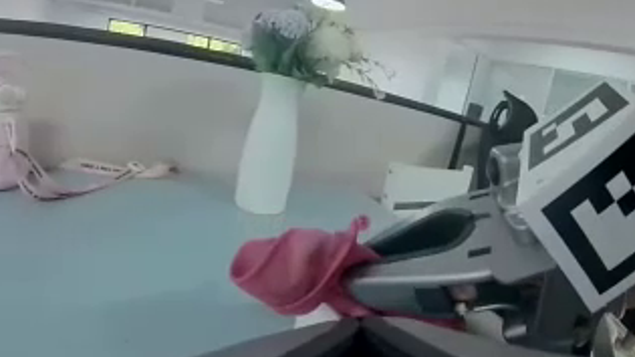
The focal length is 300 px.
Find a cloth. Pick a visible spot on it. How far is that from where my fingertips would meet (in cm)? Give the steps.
Where the fingertips would meet: at (374, 302), depth: about 11.0 cm
Cloth: at (297, 269), depth: about 16.7 cm
Forward = object depth - fingertip depth = 16.7 - 11.0 = 5.7 cm
Right of the fingertips: about -4.0 cm
Down from the fingertips: about 0.8 cm
Straight-line distance = sqrt(forward^2 + right^2 + down^2) = sqrt(5.7^2 + (-4.0)^2 + 0.8^2) = 7.0 cm
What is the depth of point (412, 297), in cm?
15.8
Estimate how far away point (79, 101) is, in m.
0.443
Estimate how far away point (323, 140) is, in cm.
77.2
